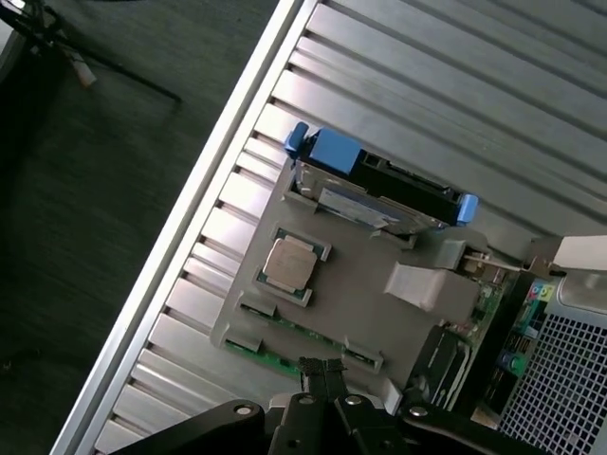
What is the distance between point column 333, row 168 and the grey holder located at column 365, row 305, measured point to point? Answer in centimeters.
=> 18.7
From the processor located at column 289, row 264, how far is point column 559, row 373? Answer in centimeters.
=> 23.2
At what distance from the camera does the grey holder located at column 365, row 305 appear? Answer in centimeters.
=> 36.7
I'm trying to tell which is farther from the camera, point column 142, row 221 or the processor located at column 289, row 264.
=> point column 142, row 221
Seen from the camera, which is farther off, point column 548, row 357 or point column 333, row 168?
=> point column 548, row 357
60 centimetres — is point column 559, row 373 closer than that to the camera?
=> Yes
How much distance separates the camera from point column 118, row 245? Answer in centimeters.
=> 122.0
